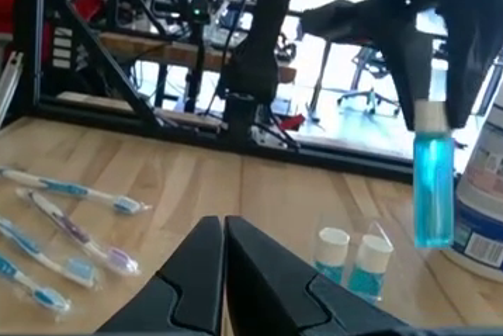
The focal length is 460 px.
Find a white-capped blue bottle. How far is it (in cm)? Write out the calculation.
Pixel: (434, 145)
Edge pixels: (434, 101), (434, 246)
Size in pixels = 246 − 101 = 145 px
Real size ≈ 8.8 cm
Depth = focal length × real size ÷ size in pixels = 460 × 8.8 ÷ 145 = 27.9 cm
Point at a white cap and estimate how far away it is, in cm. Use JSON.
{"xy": [375, 249], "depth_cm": 32.1}
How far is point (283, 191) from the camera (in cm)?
63.0
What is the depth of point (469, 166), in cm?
50.0
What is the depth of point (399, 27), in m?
0.286
